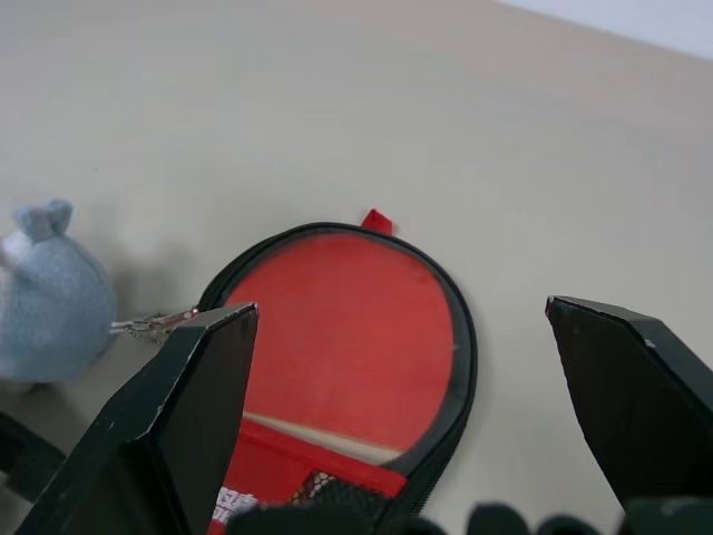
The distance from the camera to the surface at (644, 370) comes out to 7.0 cm.
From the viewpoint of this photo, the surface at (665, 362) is 6.7 cm away.
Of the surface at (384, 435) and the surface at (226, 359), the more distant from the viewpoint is the surface at (384, 435).
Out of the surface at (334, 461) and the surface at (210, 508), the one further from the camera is the surface at (334, 461).
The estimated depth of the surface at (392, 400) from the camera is 24.1 cm.
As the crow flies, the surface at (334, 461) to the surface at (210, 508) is 15.5 cm.
